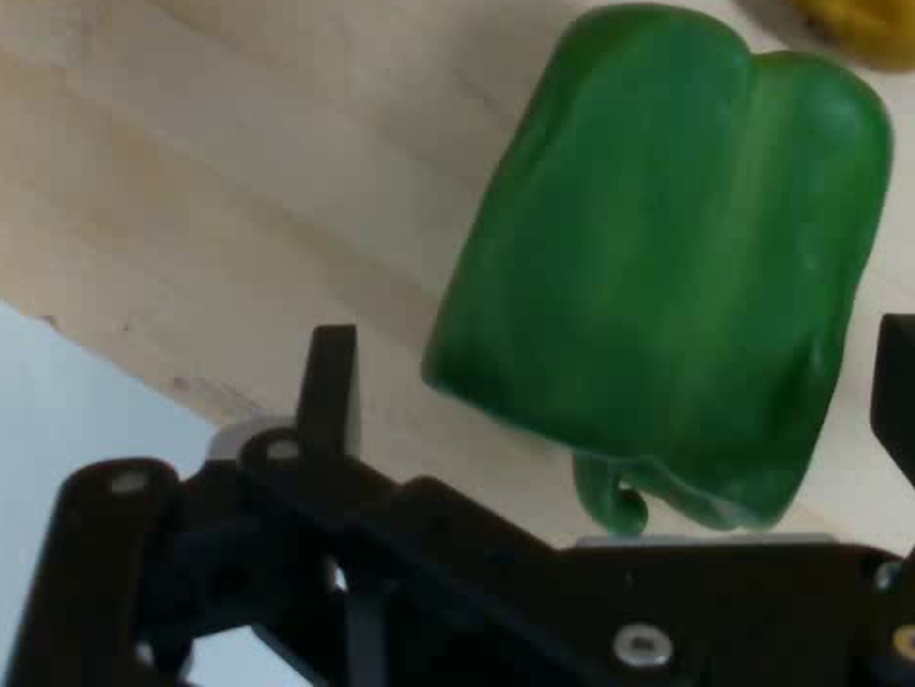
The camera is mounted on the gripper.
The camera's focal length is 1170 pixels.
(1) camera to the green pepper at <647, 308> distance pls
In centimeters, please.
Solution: roughly 18 centimeters
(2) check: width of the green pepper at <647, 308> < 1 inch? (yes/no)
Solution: no
